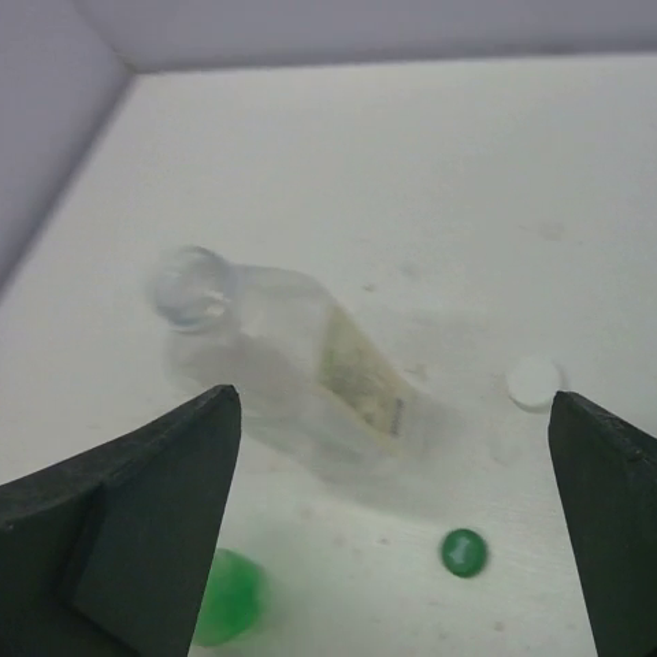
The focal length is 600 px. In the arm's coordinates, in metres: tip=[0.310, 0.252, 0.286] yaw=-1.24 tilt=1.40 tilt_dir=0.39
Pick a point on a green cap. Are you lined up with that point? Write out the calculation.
Green cap: at (463, 546)
Spot straight below the gripper: (532, 559)
Gap right in the picture ≈ -0.043 m
Gap up in the picture ≈ 0.010 m
Picture right, in the arm's axes = (cos(yaw), sin(yaw)) = (cos(-1.24), sin(-1.24)) = (0.325, -0.946)
Picture up, in the arm's axes = (-sin(yaw), cos(yaw)) = (0.946, 0.325)
Move = gap right × picture right + gap up × picture up = -0.043 × (0.325, -0.946) + 0.010 × (0.946, 0.325) = (-0.005, 0.044) m
Target = tip + move = (0.310, 0.252) + (-0.005, 0.044) = (0.305, 0.296) m
Distance to move = √((-0.005)² + 0.044²) = 0.044 m
Lined up (within 0.02 m)? 0.044 ≥ 0.02, so no
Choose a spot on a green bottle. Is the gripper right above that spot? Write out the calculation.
Green bottle: at (233, 591)
Spot straight below the gripper: (532, 559)
Gap right in the picture ≈ -0.193 m
Gap up in the picture ≈ -0.015 m
Picture right, in the arm's axes = (cos(yaw), sin(yaw)) = (cos(-1.24), sin(-1.24)) = (0.325, -0.946)
Picture up, in the arm's axes = (-sin(yaw), cos(yaw)) = (0.946, 0.325)
Move = gap right × picture right + gap up × picture up = -0.193 × (0.325, -0.946) + (-0.015) × (0.946, 0.325) = (-0.077, 0.178) m
Target = tip + move = (0.310, 0.252) + (-0.077, 0.178) = (0.233, 0.430) m
Distance to move = √((-0.077)² + 0.178²) = 0.194 m
Lined up (within 0.02 m)? 0.194 ≥ 0.02, so no
